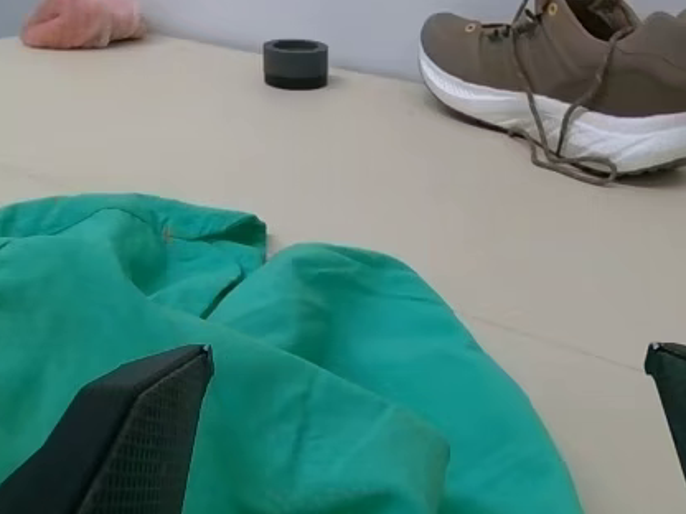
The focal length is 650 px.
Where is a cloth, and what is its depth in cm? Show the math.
Pixel: (76, 18)
Endpoints: (33, 14), (140, 14)
Span in the image = 140 − 33 = 107 px
True span ≈ 11.3 cm
Depth = focal length × true span / span in the image = 650 × 11.3 / 107 = 68.6 cm
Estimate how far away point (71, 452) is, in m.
0.067
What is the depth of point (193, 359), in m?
0.097
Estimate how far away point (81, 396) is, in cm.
7.7
